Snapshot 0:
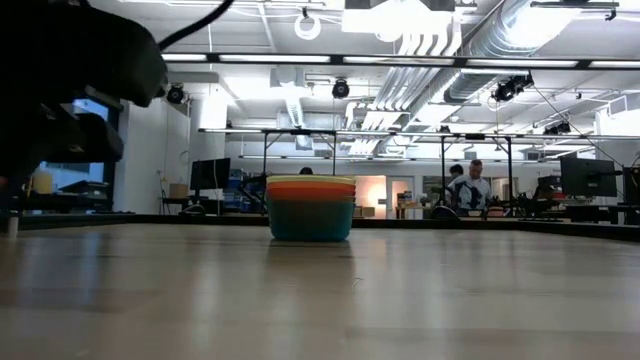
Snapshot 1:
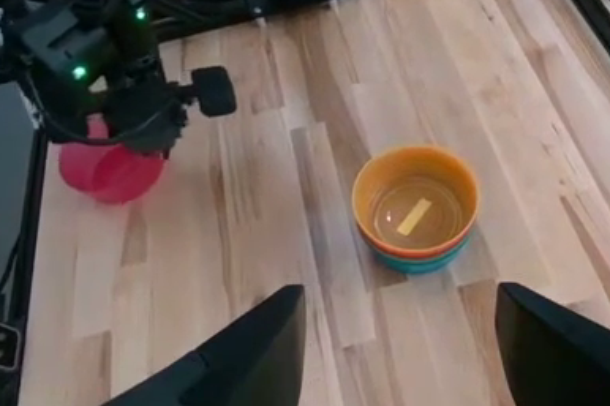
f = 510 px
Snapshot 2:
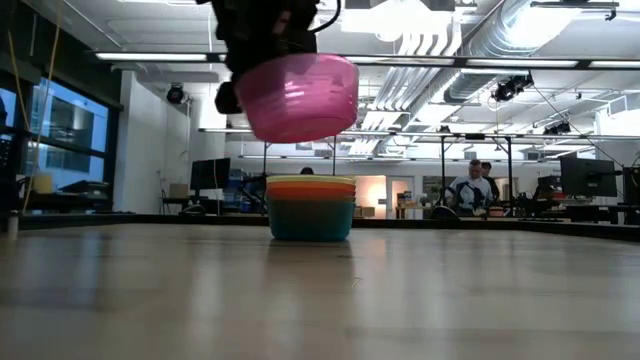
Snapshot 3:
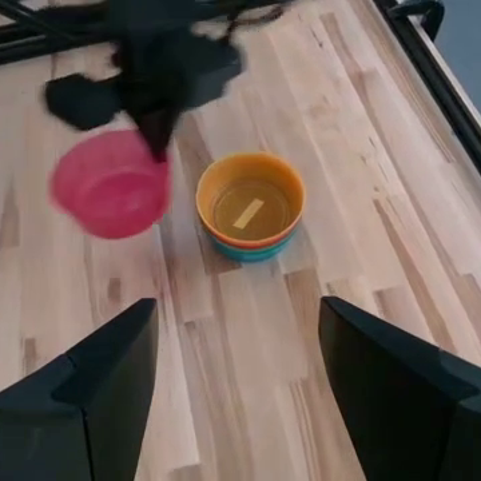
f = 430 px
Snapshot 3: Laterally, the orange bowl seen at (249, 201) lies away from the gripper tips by five centimetres right.
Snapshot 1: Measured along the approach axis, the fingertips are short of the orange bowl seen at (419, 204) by forty-three centimetres.
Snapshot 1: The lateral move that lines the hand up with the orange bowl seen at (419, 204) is five centimetres right.
